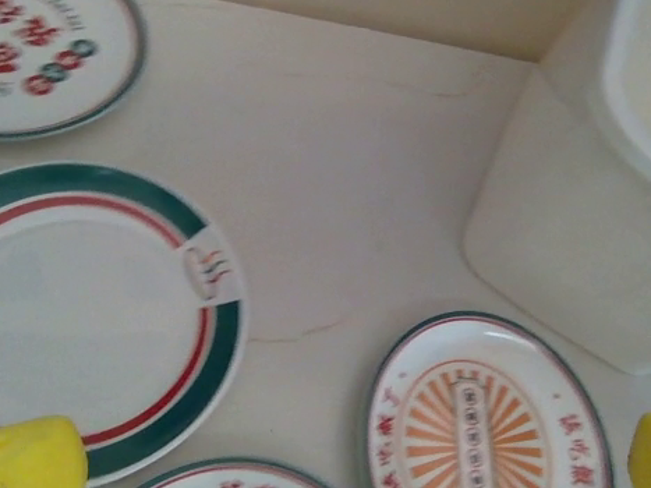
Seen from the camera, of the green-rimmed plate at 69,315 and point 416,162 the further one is point 416,162.
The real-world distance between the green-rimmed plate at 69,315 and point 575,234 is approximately 29.1 centimeters.
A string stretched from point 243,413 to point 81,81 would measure 24.0 centimeters.
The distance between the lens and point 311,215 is 38.6 centimeters.
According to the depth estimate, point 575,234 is 32.0 centimeters from the camera.
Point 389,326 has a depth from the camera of 36.7 centimeters.
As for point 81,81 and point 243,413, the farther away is point 81,81.
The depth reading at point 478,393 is 36.5 centimeters.
